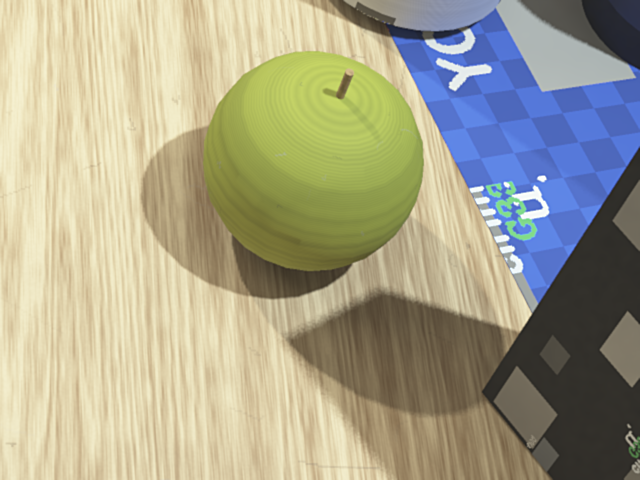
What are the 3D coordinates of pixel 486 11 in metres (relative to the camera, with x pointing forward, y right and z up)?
(0.583, 0.056, 0.077)

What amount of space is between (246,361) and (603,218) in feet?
0.379

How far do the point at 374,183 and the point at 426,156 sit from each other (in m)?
0.081

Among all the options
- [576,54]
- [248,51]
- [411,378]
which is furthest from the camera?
[576,54]

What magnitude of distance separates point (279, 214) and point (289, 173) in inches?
0.48

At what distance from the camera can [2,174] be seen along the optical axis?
50.4 cm

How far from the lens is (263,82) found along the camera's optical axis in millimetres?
480

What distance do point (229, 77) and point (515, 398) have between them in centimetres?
14.2

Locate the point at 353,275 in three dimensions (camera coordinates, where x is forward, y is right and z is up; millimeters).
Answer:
(516, 10, -11)

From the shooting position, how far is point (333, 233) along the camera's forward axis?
0.476 m

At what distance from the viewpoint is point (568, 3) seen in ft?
2.001

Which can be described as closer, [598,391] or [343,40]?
[598,391]

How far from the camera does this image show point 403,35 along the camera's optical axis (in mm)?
579

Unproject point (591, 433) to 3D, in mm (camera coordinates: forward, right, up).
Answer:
(468, 74, -53)

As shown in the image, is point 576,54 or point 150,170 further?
point 576,54

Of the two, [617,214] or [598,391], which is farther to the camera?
[598,391]

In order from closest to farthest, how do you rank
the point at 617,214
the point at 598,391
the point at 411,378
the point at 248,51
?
the point at 617,214
the point at 598,391
the point at 411,378
the point at 248,51

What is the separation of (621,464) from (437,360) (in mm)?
68

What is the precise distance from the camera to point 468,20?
579mm

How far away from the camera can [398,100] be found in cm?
48.8

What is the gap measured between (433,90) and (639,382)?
0.158 m

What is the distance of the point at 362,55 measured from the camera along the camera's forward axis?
57.0 centimetres

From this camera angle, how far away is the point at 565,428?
1.562 ft
